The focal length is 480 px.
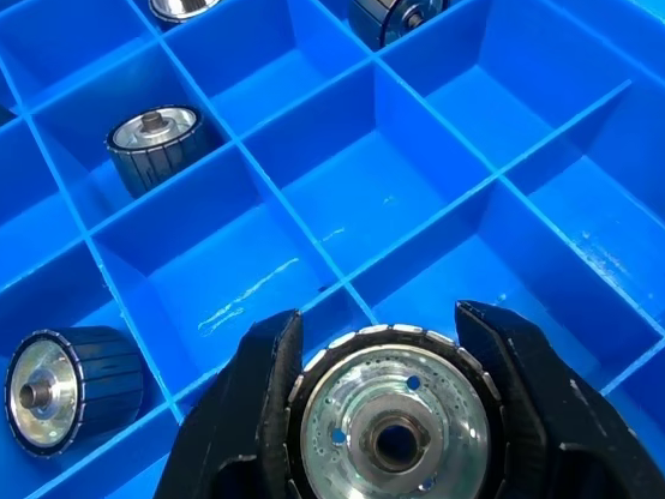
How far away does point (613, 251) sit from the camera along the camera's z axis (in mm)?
149

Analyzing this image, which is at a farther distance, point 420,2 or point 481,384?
point 420,2

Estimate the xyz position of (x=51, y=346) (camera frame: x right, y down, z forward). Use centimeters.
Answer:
(-7.6, 2.6, 12.5)

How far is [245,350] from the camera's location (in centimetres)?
8.3

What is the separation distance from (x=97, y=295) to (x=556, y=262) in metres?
0.142

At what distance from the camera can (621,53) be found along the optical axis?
0.132m

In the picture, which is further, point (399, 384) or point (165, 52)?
point (165, 52)

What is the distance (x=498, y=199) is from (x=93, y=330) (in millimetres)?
123

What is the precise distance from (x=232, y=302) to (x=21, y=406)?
65 millimetres

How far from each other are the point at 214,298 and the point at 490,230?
93mm

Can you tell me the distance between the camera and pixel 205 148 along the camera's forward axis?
16.2cm

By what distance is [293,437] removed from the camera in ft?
0.271

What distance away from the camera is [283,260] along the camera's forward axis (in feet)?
0.533

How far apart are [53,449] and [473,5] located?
0.600 feet

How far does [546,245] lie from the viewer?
12.7 cm

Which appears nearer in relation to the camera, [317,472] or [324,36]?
[317,472]

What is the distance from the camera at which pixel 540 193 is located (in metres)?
0.159

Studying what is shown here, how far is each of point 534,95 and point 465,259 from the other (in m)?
0.068

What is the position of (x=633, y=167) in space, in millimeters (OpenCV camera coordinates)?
(95, -26, 148)

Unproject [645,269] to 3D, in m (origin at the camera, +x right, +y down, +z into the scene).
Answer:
(0.097, 0.006, 0.145)

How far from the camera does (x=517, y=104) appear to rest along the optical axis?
7.00 inches
